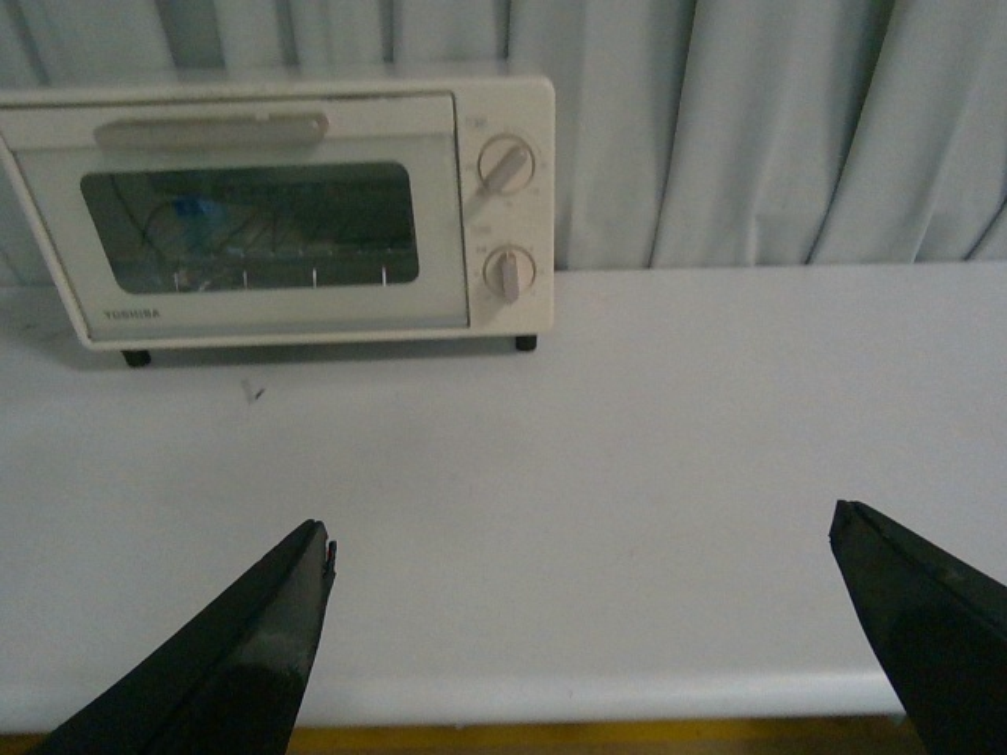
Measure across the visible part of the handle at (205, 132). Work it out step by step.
True size ≈ 16.1 cm
Endpoints: (95, 136), (326, 129)
Size in pixels = √((326 - 95)² + (136 - 129)²) = 231 px
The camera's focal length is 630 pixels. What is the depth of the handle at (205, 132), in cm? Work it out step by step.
Depth = focal length · true size / size in pixels = 630 · 16.1 / 231 = 43.9 cm
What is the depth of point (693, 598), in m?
0.360
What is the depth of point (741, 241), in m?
0.654
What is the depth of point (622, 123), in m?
0.585
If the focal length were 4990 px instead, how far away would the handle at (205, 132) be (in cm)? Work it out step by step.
Depth = focal length · true size / size in pixels = 4990 · 16.1 / 231 = 347.8 cm
